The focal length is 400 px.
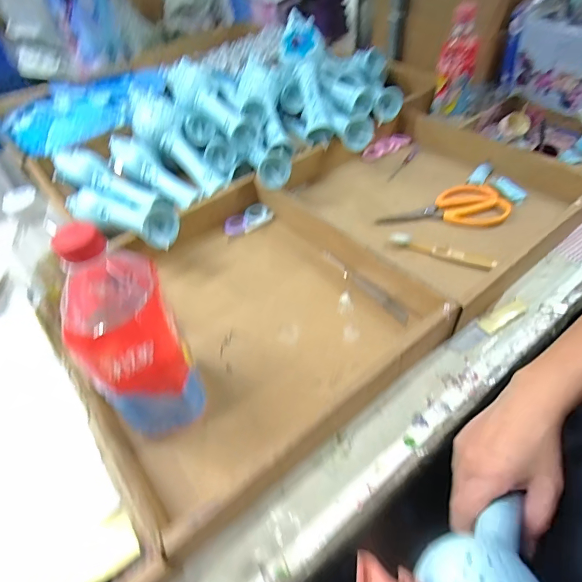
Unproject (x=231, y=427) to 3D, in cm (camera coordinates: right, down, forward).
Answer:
(-6.0, 13.7, 40.0)

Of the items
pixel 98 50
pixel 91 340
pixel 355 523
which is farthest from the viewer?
pixel 98 50

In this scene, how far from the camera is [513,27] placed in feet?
2.307

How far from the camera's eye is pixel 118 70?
964 millimetres

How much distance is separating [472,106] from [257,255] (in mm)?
552

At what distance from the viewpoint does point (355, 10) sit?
1.027 meters

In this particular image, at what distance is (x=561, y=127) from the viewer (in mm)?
726

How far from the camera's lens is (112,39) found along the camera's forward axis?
3.327 feet

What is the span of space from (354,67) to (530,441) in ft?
2.448

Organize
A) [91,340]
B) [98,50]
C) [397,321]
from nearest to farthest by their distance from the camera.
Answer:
[91,340] < [397,321] < [98,50]

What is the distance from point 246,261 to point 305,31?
0.438 m

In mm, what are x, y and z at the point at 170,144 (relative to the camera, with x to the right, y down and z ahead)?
(-197, -241, 653)

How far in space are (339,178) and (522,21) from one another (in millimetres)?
427

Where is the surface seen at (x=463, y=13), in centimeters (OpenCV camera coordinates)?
(27.5, -44.3, 63.3)

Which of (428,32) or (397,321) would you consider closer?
(397,321)

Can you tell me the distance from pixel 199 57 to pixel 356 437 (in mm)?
1077

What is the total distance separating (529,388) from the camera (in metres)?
0.348

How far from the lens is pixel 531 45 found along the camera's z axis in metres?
0.695

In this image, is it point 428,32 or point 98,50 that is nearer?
point 428,32

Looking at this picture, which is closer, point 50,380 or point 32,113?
point 50,380

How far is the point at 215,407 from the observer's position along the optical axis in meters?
0.415

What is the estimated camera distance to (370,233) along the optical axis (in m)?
0.580

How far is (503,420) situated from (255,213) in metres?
0.441
